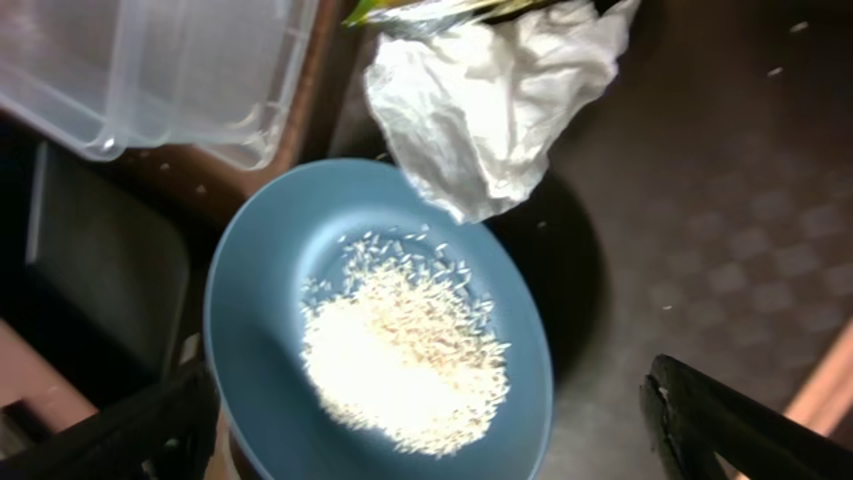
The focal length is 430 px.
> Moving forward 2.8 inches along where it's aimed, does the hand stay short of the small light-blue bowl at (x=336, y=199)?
yes
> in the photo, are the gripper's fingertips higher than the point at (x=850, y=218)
No.
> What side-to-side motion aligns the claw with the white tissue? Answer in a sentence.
The lateral offset of the white tissue from the gripper fingertips is 0.9 inches right.
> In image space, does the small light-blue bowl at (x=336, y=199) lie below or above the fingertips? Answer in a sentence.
The small light-blue bowl at (x=336, y=199) appears above the fingertips in the 2D image.
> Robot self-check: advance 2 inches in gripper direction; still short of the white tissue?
yes
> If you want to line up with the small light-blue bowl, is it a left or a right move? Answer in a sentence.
To grasp the small light-blue bowl, the jaws have to slide left.
